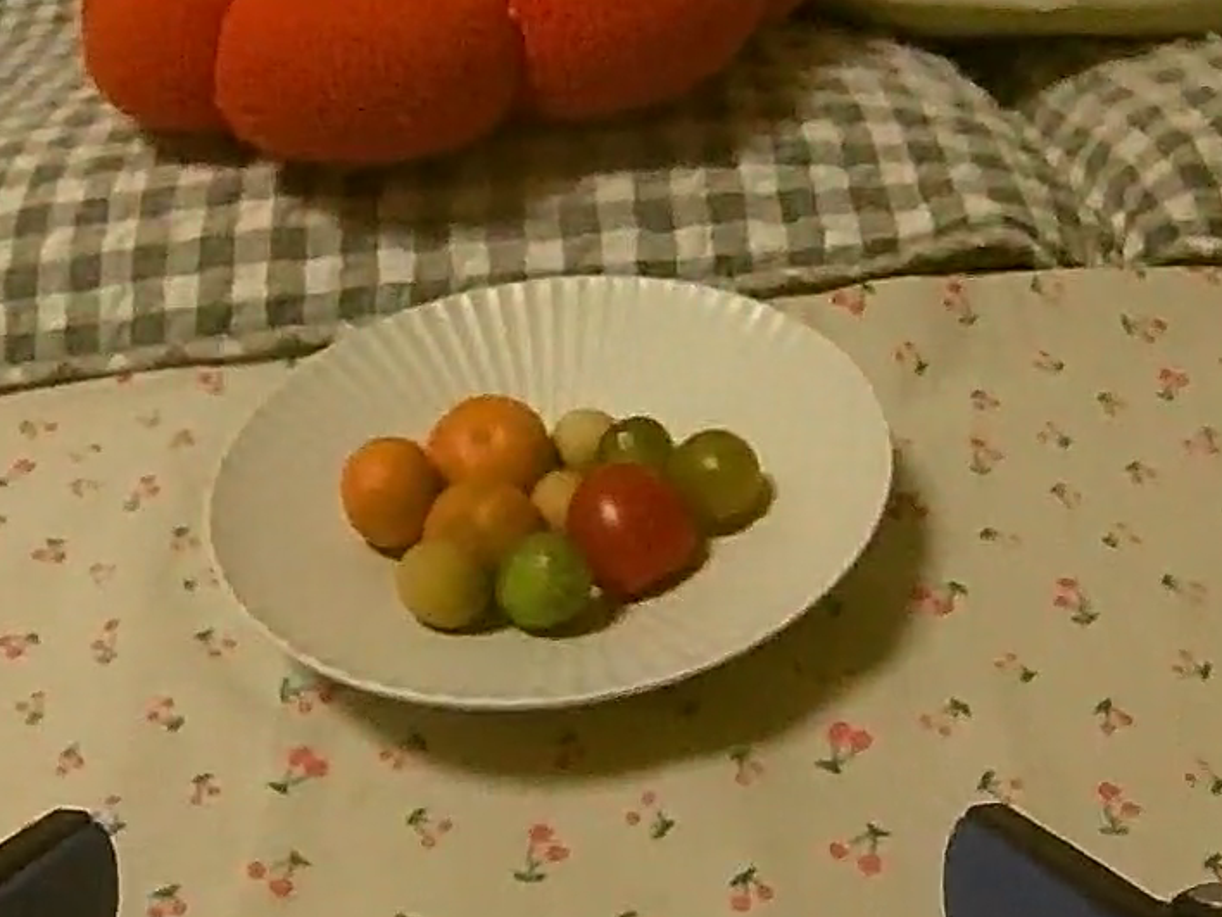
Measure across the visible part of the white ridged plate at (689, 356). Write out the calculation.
Actual size ≈ 21.0 cm
Edges: (223, 575), (880, 410)
Size in pixels = √((880 - 223)² + (575 - 410)²) = 677 px
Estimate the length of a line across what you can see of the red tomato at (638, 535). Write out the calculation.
Actual size ≈ 3.9 cm
Edges: (594, 470), (667, 579)
Size in pixels = √((667 - 594)² + (579 - 470)²) = 131 px
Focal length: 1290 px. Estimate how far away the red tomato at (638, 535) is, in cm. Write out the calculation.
Distance = focal length × actual size / size in pixels = 1290 × 3.9 / 131 = 38.4 cm
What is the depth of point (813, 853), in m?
0.317
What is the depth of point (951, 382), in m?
0.471
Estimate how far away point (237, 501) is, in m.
0.407
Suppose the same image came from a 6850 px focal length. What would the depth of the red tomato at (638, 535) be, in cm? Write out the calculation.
Distance = focal length × actual size / size in pixels = 6850 × 3.9 / 131 = 203.9 cm
